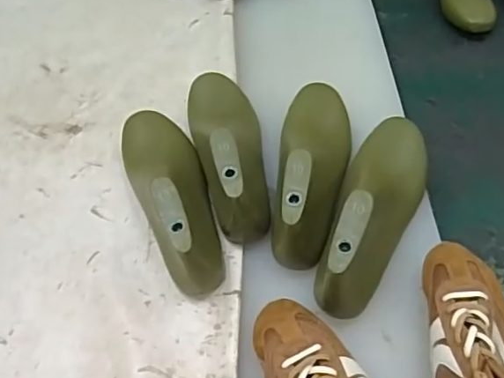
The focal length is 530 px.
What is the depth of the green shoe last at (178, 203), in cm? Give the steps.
Endpoints: (137, 111), (214, 290)
Physical span ≈ 22.8 cm
Apparent span = √((214 − 137)² + (290 − 111)²) = 195 px
Distance from the camera = focal length × physical span / apparent span = 530 × 22.8 / 195 = 62.0 cm
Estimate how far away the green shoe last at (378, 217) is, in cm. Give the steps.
Endpoints: (415, 124), (321, 309)
Physical span ≈ 22.6 cm
Apparent span = √((415 − 321)² + (309 − 124)²) = 208 px
Distance from the camera = focal length × physical span / apparent span = 530 × 22.6 / 208 = 57.6 cm
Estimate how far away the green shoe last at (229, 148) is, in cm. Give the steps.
Endpoints: (211, 72), (253, 242)
Physical span ≈ 21.3 cm
Apparent span = √((253 − 211)² + (242 − 72)²) = 175 px
Distance from the camera = focal length × physical span / apparent span = 530 × 21.3 / 175 = 64.5 cm
